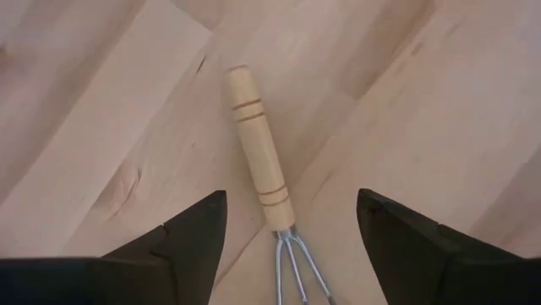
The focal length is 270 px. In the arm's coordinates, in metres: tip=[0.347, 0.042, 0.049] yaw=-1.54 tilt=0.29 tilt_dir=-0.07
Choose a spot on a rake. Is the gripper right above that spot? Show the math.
Rake: at (263, 178)
Spot straight below the gripper: (284, 181)
Error right in the picture ≈ -0.012 m
Error up in the picture ≈ 0.001 m
Picture right, in the arm's axes = (cos(yaw), sin(yaw)) = (cos(-1.54), sin(-1.54)) = (0.031, -1.000)
Picture up, in the arm's axes = (-sin(yaw), cos(yaw)) = (1.000, 0.031)
Move = error right * picture right + error up * picture up = -0.012 * (0.031, -1.000) + 0.001 * (1.000, 0.031) = (0.001, 0.012) m
New position = tip + move = (0.347, 0.042) + (0.001, 0.012) = (0.348, 0.054) m
Length of the move = sqrt(0.001^2 + 0.012^2) = 0.012 m
Lined up (within 0.02 m)? 0.012 < 0.02, so yes
